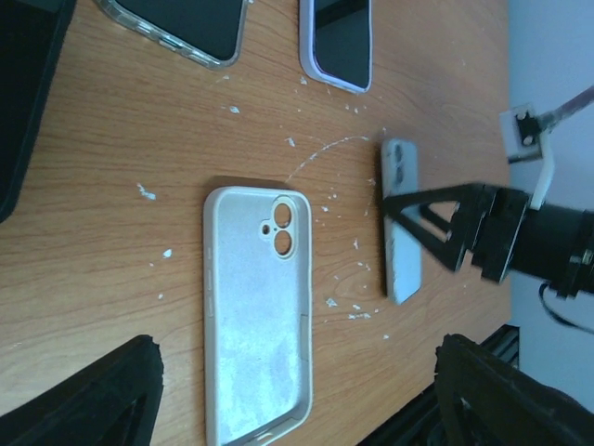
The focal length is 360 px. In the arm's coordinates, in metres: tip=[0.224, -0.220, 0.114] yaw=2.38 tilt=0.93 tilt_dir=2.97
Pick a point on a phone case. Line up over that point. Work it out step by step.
Phone case: at (258, 371)
Spot straight below the gripper: (128, 305)
Gap right in the picture ≈ 0.077 m
Gap up in the picture ≈ -0.050 m
Picture right, in the arm's axes = (cos(yaw), sin(yaw)) = (cos(2.38), sin(2.38)) = (-0.724, 0.690)
Picture up, in the arm's axes = (-sin(yaw), cos(yaw)) = (-0.690, -0.724)
Move = gap right · picture right + gap up · picture up = 0.077 · (-0.724, 0.690) + (-0.050) · (-0.690, -0.724) = (-0.021, 0.089) m
Target = tip + move = (0.224, -0.220) + (-0.021, 0.089) = (0.203, -0.131) m
Distance to move = √((-0.021)² + 0.089²) = 0.091 m
Lined up already (within 0.02 m)? 0.091 ≥ 0.02, so no
